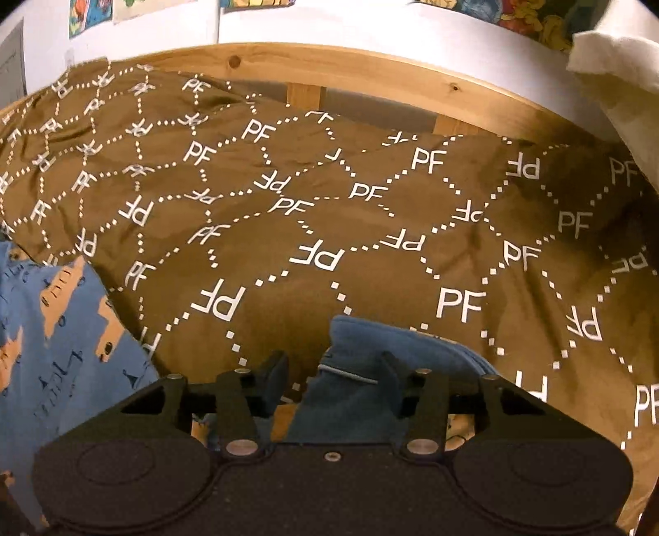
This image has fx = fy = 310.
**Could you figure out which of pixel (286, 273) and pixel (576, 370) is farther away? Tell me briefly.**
Farther: pixel (286, 273)

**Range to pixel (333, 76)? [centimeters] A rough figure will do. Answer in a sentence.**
I'd estimate 31 cm.

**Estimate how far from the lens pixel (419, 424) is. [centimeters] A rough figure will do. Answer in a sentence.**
I'd estimate 6 cm.

